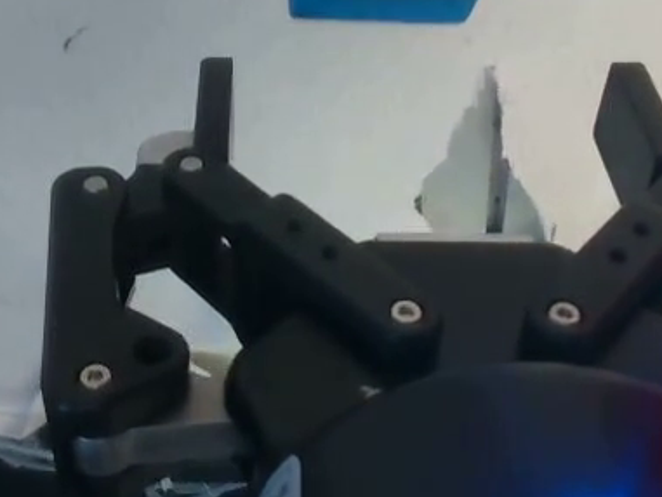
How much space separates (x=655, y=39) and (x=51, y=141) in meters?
0.24

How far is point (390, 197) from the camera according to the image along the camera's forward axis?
0.49m

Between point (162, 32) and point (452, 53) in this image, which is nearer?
point (162, 32)

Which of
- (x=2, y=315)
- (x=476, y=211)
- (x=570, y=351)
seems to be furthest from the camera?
(x=2, y=315)

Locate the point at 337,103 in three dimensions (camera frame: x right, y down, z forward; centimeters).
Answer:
(0.3, -5.7, 41.4)

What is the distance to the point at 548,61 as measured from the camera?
0.40 metres

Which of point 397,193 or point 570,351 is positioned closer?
point 570,351

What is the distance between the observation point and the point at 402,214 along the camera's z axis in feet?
1.65

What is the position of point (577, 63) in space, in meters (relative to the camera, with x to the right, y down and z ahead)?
(0.093, -0.070, 0.403)

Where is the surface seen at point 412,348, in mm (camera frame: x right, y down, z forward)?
(11, 13, 140)

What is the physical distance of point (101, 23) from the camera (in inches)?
14.12

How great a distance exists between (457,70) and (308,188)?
102 mm

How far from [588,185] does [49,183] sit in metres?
0.24

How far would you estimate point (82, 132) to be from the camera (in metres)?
0.42

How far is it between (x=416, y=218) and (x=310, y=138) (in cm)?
9.2

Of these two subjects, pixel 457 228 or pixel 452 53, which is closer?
pixel 452 53

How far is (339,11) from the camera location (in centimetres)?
28.4

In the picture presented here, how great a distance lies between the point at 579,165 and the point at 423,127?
79mm

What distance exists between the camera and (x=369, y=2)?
282 millimetres

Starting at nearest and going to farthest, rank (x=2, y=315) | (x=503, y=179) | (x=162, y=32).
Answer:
(x=162, y=32), (x=503, y=179), (x=2, y=315)

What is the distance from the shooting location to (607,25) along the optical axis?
384 millimetres

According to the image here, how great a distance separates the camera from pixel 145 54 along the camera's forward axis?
1.233ft

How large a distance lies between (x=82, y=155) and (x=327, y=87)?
0.359ft
